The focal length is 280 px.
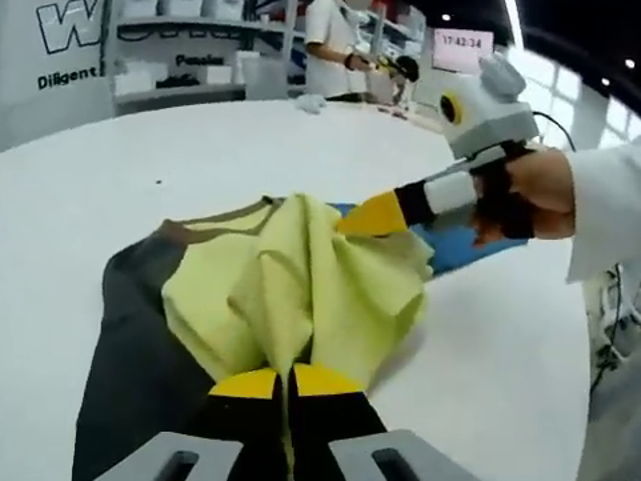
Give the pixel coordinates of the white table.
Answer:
[28, 253]

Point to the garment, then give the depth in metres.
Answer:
(295, 287), 0.145 metres

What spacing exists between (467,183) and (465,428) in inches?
6.43

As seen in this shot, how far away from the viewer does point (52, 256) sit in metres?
0.182

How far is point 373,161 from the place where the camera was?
0.556 meters

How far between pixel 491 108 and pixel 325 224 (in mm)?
146

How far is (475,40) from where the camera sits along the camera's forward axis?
1.329m

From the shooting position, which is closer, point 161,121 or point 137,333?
point 137,333

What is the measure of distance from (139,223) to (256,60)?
213.6 centimetres

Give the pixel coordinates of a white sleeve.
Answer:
[639,193]

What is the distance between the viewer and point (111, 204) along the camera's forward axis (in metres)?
0.271

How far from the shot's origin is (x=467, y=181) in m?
0.158

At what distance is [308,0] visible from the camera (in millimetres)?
2210

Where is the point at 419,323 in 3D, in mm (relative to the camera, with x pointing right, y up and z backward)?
(83, -68, -218)

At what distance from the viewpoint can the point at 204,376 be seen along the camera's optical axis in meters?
0.140

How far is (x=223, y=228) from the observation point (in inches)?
10.50

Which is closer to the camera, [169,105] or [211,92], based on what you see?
[169,105]

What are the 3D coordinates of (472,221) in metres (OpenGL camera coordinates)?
(0.113, 0.013, -0.187)

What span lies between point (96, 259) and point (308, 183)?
29.6cm
